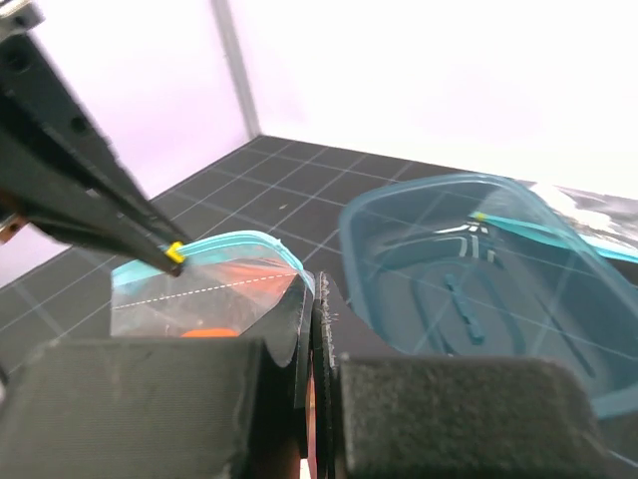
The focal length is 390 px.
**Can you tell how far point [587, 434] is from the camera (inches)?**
1.2 in.

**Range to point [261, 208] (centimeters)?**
72.3 cm.

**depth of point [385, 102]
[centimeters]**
77.0 cm.

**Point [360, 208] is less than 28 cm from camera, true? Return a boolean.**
False

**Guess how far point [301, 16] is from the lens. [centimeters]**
78.2 cm.

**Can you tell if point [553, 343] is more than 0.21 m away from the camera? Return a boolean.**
True

